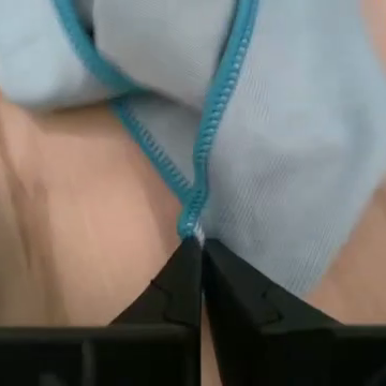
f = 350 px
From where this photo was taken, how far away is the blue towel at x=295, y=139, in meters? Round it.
Looks like 0.11 m.

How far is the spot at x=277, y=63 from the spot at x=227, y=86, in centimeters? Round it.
Approximately 2 cm.

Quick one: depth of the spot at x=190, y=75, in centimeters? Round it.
The depth is 10 cm.

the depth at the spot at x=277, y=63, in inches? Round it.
About 4 in.

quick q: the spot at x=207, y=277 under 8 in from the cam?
Yes

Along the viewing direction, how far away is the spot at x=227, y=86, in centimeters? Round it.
10 cm, roughly.

